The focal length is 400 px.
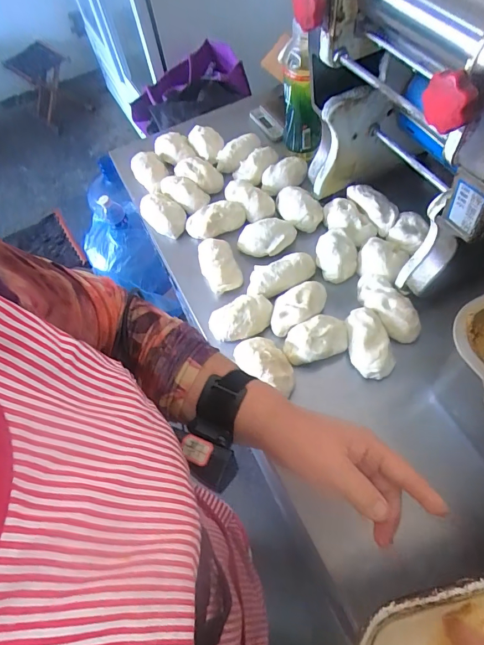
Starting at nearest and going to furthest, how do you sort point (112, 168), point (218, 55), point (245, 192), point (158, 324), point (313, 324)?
point (158, 324) → point (313, 324) → point (245, 192) → point (218, 55) → point (112, 168)

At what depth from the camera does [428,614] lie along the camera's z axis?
0.25 m

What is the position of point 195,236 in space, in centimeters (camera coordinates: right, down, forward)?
(-7.9, -14.6, 67.2)

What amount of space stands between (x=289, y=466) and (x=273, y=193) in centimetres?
51.5

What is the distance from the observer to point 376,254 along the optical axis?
23.15 inches

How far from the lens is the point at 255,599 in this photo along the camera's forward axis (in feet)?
1.31

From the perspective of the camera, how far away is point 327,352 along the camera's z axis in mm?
530

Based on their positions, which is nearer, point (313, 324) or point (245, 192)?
point (313, 324)

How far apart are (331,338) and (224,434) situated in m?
0.25

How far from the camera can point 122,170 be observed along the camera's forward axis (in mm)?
766

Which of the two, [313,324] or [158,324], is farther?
[313,324]

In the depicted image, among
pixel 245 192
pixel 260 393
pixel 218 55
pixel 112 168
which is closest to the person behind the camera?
pixel 260 393

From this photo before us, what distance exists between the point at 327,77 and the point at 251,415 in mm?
452

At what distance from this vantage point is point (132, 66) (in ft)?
4.76

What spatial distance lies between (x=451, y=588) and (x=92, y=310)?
0.32 m

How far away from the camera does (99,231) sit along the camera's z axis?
124.1 centimetres

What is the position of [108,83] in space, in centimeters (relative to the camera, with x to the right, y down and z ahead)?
(-67.5, -120.5, 201.7)

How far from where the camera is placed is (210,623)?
279mm

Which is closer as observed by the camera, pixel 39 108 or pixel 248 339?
pixel 248 339

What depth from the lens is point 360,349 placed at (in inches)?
20.66

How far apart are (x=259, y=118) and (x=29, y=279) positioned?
26.96 inches

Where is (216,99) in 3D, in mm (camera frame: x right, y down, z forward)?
(-58, -513, 916)

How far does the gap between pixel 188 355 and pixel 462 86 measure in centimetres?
30.7
